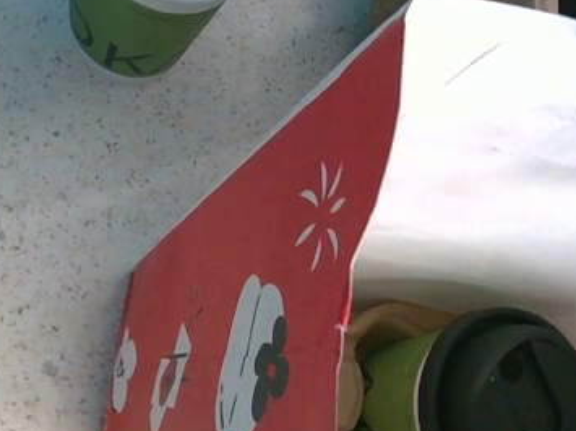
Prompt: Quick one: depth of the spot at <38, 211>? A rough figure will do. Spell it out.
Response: Three hundred twenty-three millimetres.

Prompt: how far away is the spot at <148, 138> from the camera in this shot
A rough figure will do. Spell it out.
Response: Three hundred fifty-eight millimetres.

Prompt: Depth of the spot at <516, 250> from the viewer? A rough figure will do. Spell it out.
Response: Two hundred fifty-one millimetres.

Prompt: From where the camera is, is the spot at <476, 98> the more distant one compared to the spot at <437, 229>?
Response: No.

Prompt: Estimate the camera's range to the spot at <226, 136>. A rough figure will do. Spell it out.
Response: Three hundred seventy-eight millimetres.

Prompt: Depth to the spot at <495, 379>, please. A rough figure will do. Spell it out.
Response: Two hundred fifty-seven millimetres.

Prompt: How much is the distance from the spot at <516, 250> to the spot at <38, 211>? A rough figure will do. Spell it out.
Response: Two hundred thirty-one millimetres.

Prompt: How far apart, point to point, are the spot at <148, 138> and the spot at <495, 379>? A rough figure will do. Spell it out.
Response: Two hundred twenty-two millimetres.

